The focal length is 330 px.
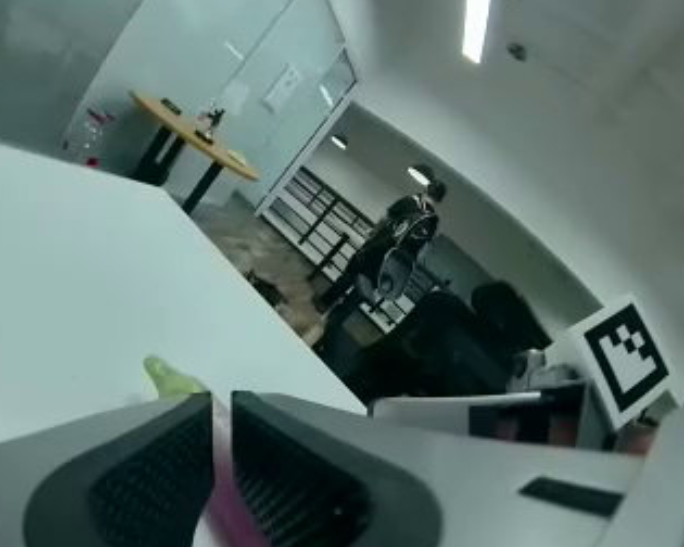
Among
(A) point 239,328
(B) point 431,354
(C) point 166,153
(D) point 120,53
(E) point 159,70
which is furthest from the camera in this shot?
(C) point 166,153

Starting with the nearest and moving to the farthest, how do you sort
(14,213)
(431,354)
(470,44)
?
(14,213) → (431,354) → (470,44)

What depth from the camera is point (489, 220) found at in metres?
4.18

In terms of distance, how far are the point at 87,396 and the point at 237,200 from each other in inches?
148.40

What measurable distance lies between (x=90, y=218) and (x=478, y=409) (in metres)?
0.36

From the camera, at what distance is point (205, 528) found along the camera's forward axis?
0.486 feet

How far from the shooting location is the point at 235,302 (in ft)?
1.24

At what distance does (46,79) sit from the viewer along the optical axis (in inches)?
41.47

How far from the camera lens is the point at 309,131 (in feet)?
12.18

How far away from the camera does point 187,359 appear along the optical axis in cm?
24.1

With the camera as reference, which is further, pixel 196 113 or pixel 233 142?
pixel 233 142

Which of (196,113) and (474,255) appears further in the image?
(474,255)

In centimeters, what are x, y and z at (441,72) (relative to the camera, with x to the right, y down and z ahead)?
(127.4, -221.1, 353.0)

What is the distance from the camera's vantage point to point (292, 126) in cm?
335.1

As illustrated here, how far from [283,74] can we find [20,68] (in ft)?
7.13

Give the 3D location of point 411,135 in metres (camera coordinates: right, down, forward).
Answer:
(0.864, -1.551, 3.770)

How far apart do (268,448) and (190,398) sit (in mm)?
30

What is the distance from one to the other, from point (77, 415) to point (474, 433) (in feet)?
0.69

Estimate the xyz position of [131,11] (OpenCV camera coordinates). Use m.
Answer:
(-1.035, -1.462, 1.202)

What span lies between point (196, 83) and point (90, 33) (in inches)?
35.09

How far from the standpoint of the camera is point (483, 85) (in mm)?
3417

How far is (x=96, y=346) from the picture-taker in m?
0.17

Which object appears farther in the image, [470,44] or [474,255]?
[474,255]
